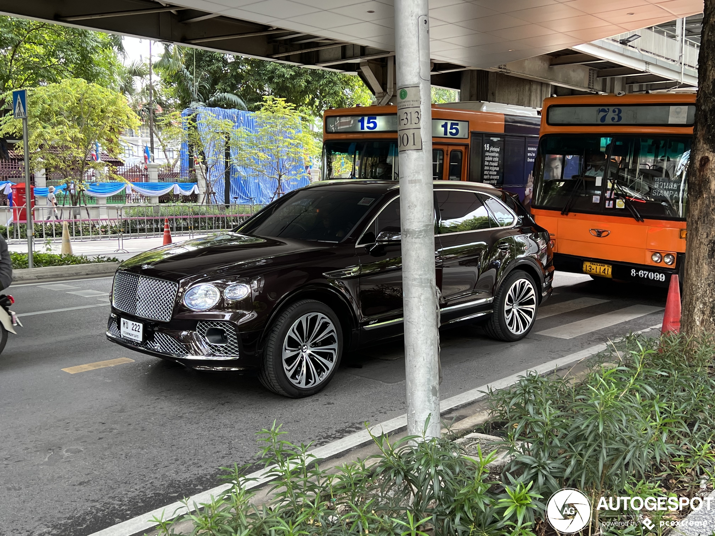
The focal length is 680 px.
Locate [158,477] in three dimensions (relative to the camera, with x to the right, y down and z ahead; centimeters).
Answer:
(-122, 128, 417)

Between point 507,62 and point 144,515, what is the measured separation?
20.1 metres

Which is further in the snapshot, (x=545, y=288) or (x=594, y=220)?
(x=594, y=220)

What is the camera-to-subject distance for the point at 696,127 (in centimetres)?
547

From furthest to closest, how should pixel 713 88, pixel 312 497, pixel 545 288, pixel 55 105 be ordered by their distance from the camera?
1. pixel 55 105
2. pixel 545 288
3. pixel 713 88
4. pixel 312 497

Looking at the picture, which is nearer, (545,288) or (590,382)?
(590,382)

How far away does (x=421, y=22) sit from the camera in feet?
11.3

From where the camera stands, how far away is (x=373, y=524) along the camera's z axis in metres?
2.73

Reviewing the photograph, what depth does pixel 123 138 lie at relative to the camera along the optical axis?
215ft

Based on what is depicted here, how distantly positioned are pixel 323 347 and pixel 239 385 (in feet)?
2.89

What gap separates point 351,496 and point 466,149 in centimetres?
1180

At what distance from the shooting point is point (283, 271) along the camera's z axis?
5535 millimetres

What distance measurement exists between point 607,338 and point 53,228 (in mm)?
16502

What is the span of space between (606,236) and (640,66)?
15992 millimetres

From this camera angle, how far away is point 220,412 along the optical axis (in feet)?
17.6

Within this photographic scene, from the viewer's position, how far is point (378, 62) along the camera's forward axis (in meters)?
22.9

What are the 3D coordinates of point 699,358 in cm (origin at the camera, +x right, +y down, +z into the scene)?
(244, 65, 486)

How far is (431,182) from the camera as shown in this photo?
3555mm

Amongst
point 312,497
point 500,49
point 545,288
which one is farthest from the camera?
point 500,49

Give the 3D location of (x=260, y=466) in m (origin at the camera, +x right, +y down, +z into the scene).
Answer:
(-0.62, 1.27, 4.34)

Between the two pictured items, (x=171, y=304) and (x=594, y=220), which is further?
(x=594, y=220)

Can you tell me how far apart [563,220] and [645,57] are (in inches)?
619

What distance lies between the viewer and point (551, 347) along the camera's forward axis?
24.8ft
